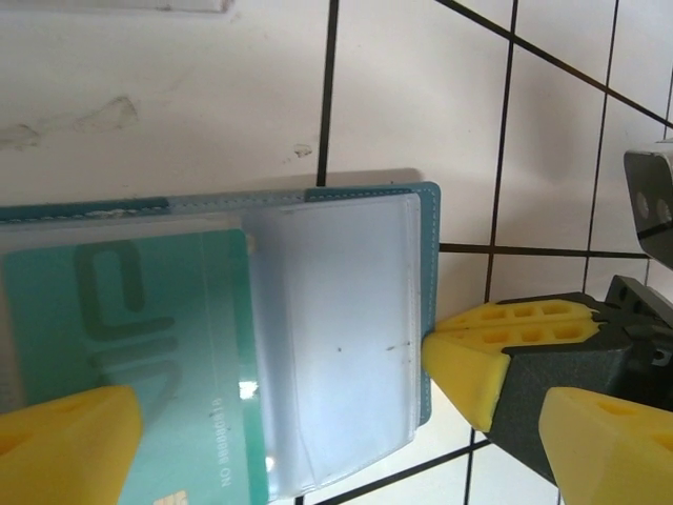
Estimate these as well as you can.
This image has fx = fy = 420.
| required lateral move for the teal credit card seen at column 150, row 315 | left |
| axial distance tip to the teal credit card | 1.6 centimeters |
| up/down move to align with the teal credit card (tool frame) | 1.4 centimeters up |
